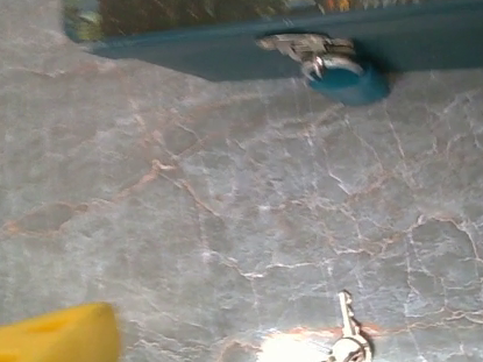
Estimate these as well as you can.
Tapping the key located at (339, 343) on its left edge sends it which way, toward the centre or away from the centre of the image?
=> Away from the centre.
Using screen coordinates where y increases downward, is the dy needed to move a cursor from the padlock located at (345, 79) to the key located at (339, 343) positive or negative?
=> Positive.
